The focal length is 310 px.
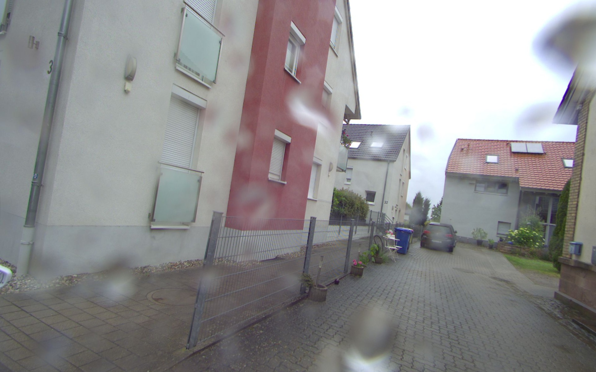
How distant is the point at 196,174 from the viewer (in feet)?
20.9

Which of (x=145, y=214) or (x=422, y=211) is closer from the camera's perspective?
(x=145, y=214)

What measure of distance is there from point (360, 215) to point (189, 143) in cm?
1369

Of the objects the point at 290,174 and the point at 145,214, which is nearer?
the point at 145,214

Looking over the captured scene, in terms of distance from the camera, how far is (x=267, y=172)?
25.5 feet

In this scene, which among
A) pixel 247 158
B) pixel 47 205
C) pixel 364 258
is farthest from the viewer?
pixel 364 258

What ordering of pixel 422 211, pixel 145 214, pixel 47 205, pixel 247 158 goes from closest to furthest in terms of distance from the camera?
pixel 47 205 < pixel 145 214 < pixel 247 158 < pixel 422 211

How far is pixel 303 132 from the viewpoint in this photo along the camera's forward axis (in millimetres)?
9259

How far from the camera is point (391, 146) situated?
26.8 metres

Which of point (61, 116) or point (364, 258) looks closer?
point (61, 116)

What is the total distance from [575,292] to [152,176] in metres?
10.2

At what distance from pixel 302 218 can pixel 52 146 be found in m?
6.81

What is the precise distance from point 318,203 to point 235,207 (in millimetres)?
5445

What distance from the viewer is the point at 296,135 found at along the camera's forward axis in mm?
8920

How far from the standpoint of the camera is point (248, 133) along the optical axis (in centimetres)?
727

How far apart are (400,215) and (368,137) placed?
8.37 metres

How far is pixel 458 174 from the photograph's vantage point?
26.5m

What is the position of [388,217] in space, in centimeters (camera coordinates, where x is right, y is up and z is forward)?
(744, -185, 2550)

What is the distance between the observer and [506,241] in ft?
67.0

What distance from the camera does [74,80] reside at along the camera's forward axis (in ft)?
13.8

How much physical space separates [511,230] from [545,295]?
1871 cm

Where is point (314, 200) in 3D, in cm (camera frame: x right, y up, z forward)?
(59, -21, 1169)

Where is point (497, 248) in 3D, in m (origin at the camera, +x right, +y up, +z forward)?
(14.24, -3.71, 21.99)
